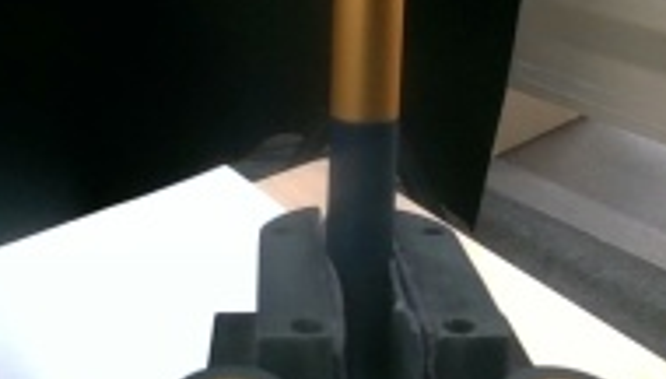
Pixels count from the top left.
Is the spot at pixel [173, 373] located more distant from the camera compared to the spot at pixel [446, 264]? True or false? true
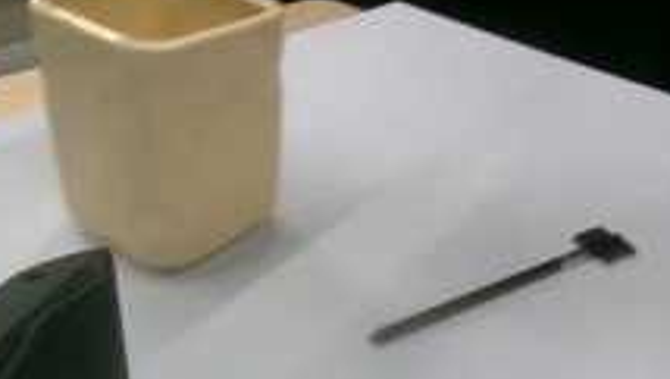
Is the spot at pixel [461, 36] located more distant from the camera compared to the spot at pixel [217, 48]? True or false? true
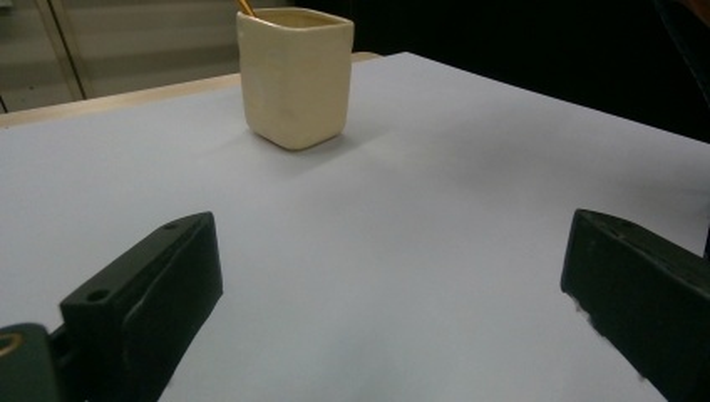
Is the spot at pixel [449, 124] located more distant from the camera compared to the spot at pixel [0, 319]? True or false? true
